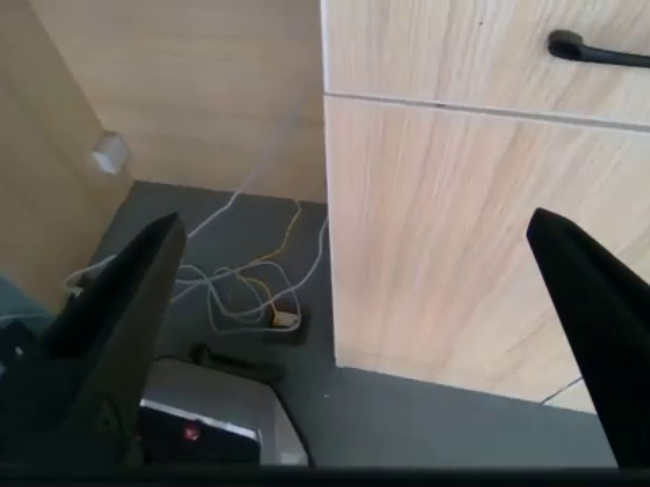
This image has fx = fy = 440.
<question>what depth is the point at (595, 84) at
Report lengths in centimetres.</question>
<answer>I'd say 31.8 cm.</answer>
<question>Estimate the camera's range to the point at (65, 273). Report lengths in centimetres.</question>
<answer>The point at (65, 273) sits about 120.2 cm away.</answer>
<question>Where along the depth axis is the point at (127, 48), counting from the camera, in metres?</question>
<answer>Its depth is about 1.007 m.</answer>
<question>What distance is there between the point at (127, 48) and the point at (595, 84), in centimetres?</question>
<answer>That's roughly 99.6 cm.</answer>
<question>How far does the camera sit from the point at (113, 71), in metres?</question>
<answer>Somewhere near 1.070 m.</answer>
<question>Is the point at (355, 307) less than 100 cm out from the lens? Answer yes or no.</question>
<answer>Yes</answer>
